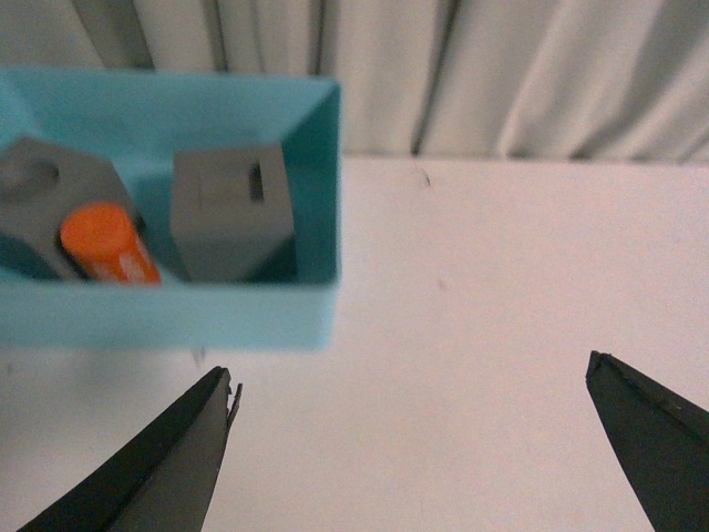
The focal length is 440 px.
Input: Which way should I jog the tool to line it up with the cylinder seen at [105, 247], left or right?
a. left
b. right
Output: a
Input: Tell me whether the jaws would still fall short of the cylinder seen at [105, 247] once pushed 100 mm along their axis.
a. Yes
b. No
Output: a
Input: Is the round-holed cube seen at [39, 204] on the gripper's right or left side?
a. right
b. left
Output: b
Input: Along the tool's pointing axis, how far past the tip is the round-holed cube seen at [39, 204]?
a. 137 mm
b. 239 mm
c. 45 mm
d. 78 mm
Output: b
